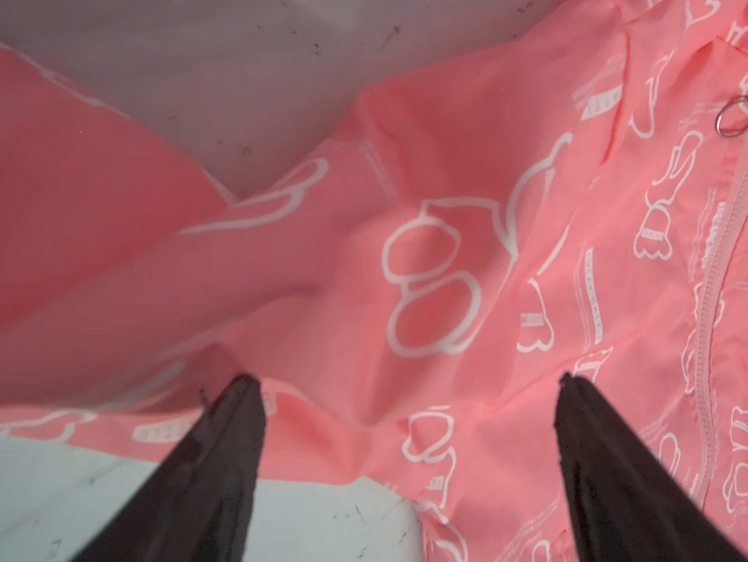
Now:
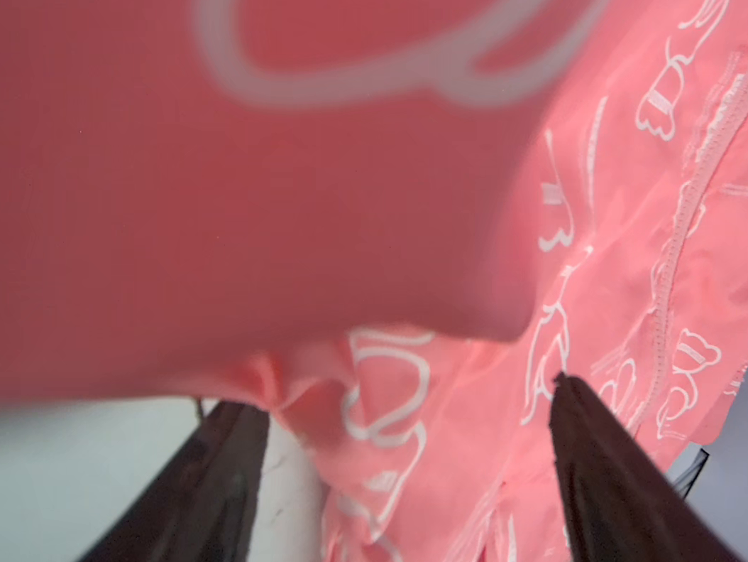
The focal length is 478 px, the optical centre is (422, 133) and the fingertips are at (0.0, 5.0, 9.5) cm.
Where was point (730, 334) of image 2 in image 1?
out of view
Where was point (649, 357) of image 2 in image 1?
[694, 432]
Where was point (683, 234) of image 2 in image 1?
[709, 324]
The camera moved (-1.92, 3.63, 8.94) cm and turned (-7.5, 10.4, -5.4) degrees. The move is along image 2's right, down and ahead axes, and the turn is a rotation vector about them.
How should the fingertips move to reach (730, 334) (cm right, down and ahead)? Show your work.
In image 1: out of view, so can't triangulate
Estimated depth ≈ 28.2 cm
Right of the camera ≈ 18.3 cm
Down from the camera ≈ 11.2 cm
Offset = (right, down, depth) - fingertips = (18.3, 11.2, 28.2) - (0.0, 5.0, 9.5) = (18.3, 6.2, 18.7) cm
Would closing now pinch that exact spot? no
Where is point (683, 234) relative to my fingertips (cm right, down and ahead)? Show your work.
In image 1: (709, 324)
Lens distortion: small
With the camera's turn undone = (709, 324) rotated by (7.5, -10.4, 5.4) degrees = (579, 262)
Disparity in x = 579 - 683 = -104 px
Pixels from centre = 579 - 422 = 157 px
Depth = (focal length × move right - pixels from centre × move ahead) / disparity = (478 × (-1.92) - 157 × 8.94) / (-104) = (-917.76 - 1403.58) / (-104) = -2321.34 / (-104) = 22.3 cm
Right of the camera ≈ 12.2 cm
Down from the camera ≈ 4.4 cm
Offset = (right, down, depth) - fingertips = (12.2, 4.4, 22.3) - (0.0, 5.0, 9.5) = (12.2, -0.6, 12.8) cm
Would closing now pinch that exact spot? no
